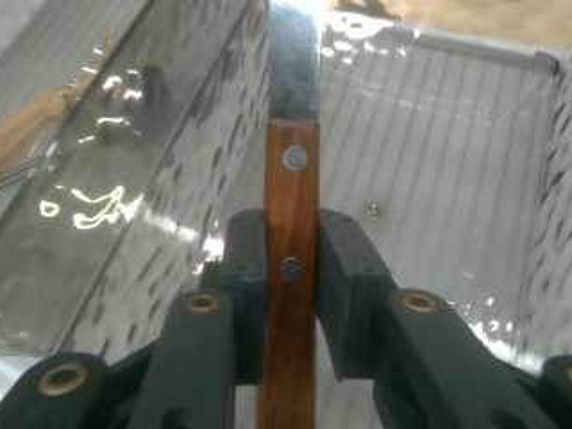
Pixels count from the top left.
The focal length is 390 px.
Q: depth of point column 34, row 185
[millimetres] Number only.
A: 130
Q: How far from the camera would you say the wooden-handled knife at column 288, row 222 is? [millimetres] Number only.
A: 85
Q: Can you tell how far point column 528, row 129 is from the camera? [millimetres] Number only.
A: 219
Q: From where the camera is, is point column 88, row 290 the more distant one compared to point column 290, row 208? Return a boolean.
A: True
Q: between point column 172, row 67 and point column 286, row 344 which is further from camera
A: point column 172, row 67
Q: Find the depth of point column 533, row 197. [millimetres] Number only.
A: 203
